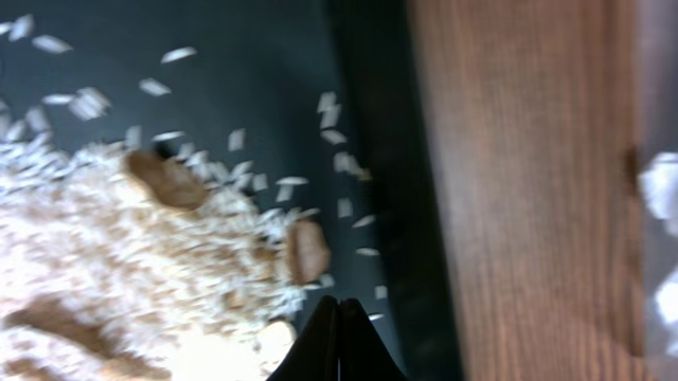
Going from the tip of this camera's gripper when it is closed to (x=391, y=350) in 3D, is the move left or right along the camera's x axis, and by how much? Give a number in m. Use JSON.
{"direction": "right", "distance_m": 0.021}

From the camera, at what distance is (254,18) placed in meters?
0.093

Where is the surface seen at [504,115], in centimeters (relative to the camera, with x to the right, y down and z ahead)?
(5.4, -2.5, 11.3)

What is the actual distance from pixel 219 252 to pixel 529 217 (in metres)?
0.108

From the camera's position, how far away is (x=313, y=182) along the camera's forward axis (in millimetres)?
109

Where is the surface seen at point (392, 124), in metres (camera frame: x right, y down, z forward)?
(0.016, -0.021, 0.108)

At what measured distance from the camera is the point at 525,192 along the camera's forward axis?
4.83 inches

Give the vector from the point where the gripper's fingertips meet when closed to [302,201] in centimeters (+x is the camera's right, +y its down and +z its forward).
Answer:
(-1.1, -3.0, 1.4)

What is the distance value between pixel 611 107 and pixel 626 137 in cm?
1.3

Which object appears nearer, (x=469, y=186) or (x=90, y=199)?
(x=90, y=199)

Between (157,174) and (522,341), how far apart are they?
15.3cm

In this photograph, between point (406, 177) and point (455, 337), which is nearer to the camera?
point (406, 177)

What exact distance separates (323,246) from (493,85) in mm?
76

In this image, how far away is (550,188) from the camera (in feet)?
0.406

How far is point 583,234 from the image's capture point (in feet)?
0.431

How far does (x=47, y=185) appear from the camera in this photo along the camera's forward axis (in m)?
0.094

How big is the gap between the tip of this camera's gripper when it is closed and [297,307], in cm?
2.4

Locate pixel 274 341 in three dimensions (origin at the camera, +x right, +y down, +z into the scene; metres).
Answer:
(-0.022, 0.051, 0.116)

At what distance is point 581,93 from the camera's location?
0.377 feet

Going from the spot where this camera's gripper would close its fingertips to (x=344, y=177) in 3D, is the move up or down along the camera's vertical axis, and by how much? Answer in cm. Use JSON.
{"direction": "up", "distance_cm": 3.8}

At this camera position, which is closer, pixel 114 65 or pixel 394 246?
pixel 114 65

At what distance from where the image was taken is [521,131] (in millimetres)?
116

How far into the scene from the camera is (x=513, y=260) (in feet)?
0.428

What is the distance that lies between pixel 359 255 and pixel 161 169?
0.068 meters

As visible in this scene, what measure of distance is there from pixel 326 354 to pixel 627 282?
146 millimetres
